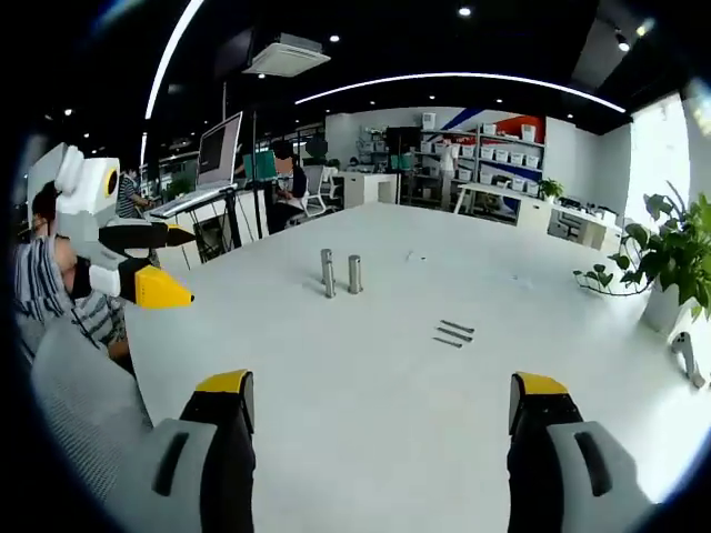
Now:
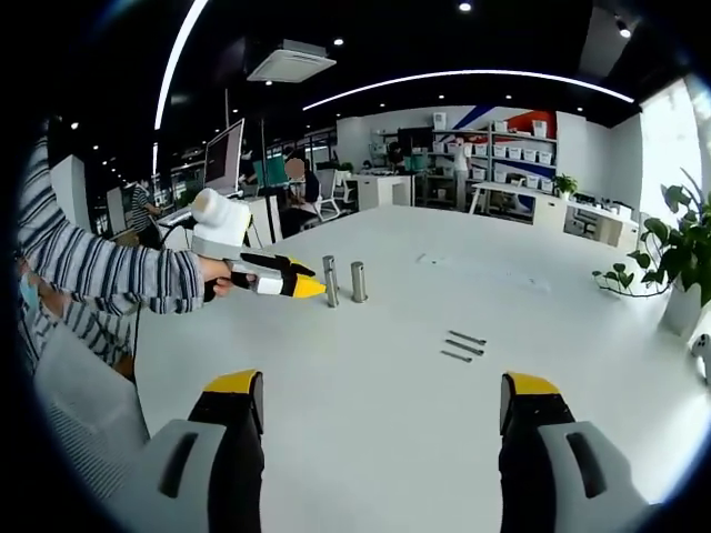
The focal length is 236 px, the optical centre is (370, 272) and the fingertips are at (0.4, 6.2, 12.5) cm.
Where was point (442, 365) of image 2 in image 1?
[434, 353]
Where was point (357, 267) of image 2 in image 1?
[354, 260]
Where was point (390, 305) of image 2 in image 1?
[384, 297]
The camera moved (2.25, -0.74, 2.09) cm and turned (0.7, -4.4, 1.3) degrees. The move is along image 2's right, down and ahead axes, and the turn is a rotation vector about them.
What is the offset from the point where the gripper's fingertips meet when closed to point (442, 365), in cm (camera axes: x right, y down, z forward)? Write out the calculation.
Match in image 1: (434, 353)
Lens distortion: too large to triangulate
Depth ≈ 24.7 cm
Right of the camera ≈ 8.3 cm
Down from the camera ≈ 10.8 cm
From the fingertips = (right, down, depth) - fingertips = (8.3, 10.8, 24.7) - (0.4, 6.2, 12.5) = (7.9, 4.6, 12.2) cm
Between the fingers? no
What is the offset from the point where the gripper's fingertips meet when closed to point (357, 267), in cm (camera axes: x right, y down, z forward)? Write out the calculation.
Match in image 1: (354, 260)
Lens distortion: small
Corrected for the turn = (354, 260) rotated by (-0.7, 4.4, -1.3) degrees = (372, 263)
Parallax in x = 372 - 357 = 15 px
Pixels from centre = 372 - 370 = 2 px
Depth = (focal length · move right - pixels from centre · move ahead) / parallax = (236 · 2.25 - 2 · 2.09) / 15 = (531 - 4.18) / 15 = 526.82 / 15 = 35.1 cm
Right of the camera = (x - centre x) · depth / focal length = (357 - 370) · 35.1 / 236 = -1.9 cm
Down from the camera = (y - centre y) · depth / focal length = (267 - 272) · 35.1 / 236 = -0.7 cm
From the fingertips = (right, down, depth) - fingertips = (-1.9, -0.7, 35.1) - (0.4, 6.2, 12.5) = (-2.3, -6.9, 22.6) cm
Between the fingers? no
